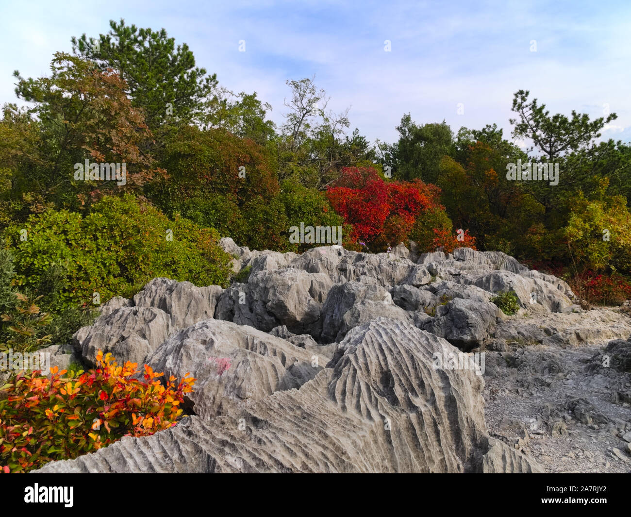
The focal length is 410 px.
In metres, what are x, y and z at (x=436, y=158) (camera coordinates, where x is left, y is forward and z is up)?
(-8.90, 30.02, 7.31)

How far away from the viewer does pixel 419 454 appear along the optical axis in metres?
3.31

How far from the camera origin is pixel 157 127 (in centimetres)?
1928

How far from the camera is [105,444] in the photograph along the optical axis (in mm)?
3578

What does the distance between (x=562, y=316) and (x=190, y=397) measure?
26.3 feet

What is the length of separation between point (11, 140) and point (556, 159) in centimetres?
1924

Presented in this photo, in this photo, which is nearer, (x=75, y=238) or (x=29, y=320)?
(x=29, y=320)

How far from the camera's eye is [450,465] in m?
3.40

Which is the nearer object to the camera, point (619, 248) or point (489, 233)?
point (619, 248)

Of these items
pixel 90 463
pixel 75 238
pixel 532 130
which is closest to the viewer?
pixel 90 463

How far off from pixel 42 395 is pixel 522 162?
17.8m

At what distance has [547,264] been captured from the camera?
594 inches

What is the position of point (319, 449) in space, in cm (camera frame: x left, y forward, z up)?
(-3, 287, -134)

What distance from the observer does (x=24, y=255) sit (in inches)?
299

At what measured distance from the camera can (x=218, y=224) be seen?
14203mm

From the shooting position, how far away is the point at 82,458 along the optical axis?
107 inches

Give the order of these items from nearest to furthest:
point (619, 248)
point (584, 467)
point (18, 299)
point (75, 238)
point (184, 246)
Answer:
point (584, 467) < point (18, 299) < point (75, 238) < point (184, 246) < point (619, 248)

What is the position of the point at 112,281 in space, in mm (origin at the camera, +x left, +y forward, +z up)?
(4270, 8609, -481)

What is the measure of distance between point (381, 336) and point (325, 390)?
34.2 inches

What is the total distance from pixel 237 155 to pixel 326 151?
10031 mm

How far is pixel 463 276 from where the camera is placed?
10703mm

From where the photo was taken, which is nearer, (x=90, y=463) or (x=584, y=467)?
(x=90, y=463)

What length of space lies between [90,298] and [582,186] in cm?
1688
